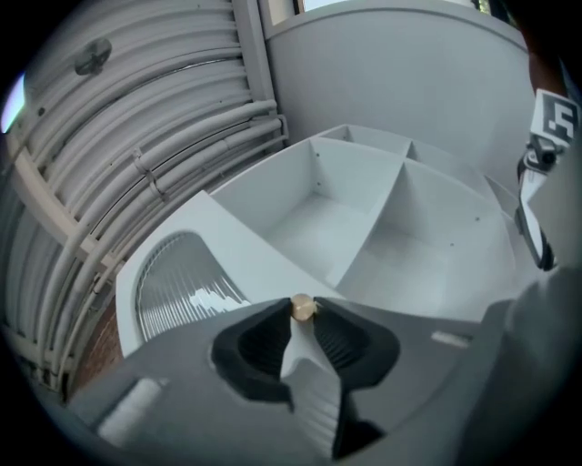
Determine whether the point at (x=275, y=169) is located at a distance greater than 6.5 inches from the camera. Yes.
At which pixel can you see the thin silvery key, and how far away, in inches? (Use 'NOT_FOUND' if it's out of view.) NOT_FOUND
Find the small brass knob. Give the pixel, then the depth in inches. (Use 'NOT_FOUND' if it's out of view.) (x=302, y=308), 3.9 inches
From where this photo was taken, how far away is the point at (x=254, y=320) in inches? 2.7
